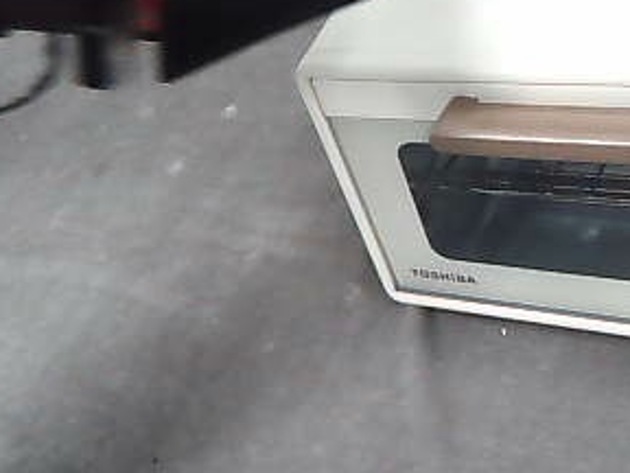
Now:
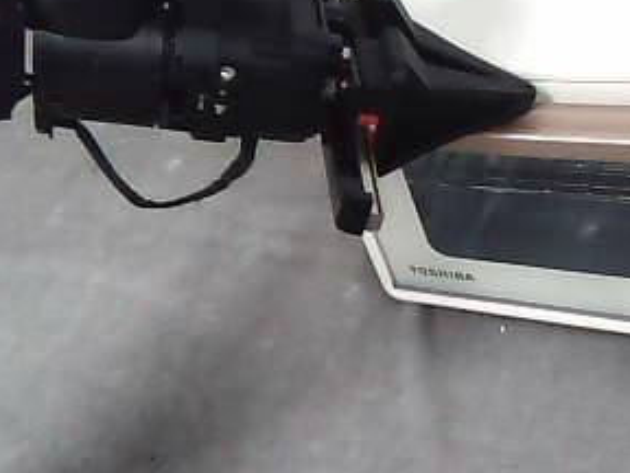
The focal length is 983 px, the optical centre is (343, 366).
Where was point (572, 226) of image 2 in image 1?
[573, 229]
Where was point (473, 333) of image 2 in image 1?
[474, 336]
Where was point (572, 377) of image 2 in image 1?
[573, 380]
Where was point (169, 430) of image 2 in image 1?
[171, 432]
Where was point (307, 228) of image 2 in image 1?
[308, 231]
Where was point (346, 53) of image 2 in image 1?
moved
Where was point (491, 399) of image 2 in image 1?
[492, 402]
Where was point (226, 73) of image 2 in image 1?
moved
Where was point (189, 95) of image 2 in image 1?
moved
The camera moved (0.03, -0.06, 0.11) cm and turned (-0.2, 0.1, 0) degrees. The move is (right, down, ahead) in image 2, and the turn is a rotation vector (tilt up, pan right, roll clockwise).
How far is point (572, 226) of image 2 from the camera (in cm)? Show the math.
Match in image 1: (573, 229)
Lens distortion: small
Without the rotation = (573, 229) rotated by (0.2, -0.1, 0) degrees = (571, 226)
Disparity in x = 571 − 572 = -1 px, too small to triangulate
Depth by eye ≈ 48.7 cm
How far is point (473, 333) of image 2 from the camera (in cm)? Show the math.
Match in image 1: (474, 336)
Lens distortion: small
Without the rotation = (474, 336) rotated by (0.2, -0.1, 0) degrees = (472, 333)
Disparity in x = 472 − 473 = -1 px, too small to triangulate
Depth by eye ≈ 59.4 cm
